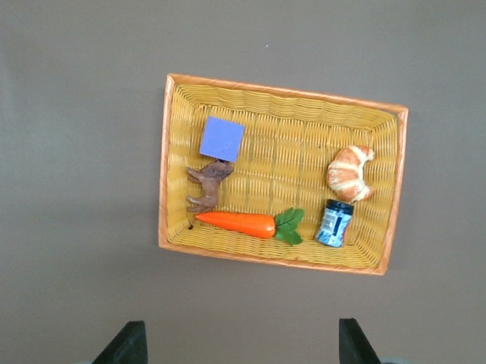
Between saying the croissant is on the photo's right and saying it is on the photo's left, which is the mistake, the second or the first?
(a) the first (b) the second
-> (b) the second
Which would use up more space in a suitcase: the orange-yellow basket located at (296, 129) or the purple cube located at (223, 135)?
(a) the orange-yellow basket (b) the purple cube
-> (a) the orange-yellow basket
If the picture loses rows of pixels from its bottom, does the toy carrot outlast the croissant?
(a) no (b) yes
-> (a) no
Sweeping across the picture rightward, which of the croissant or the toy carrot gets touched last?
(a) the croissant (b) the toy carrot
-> (a) the croissant
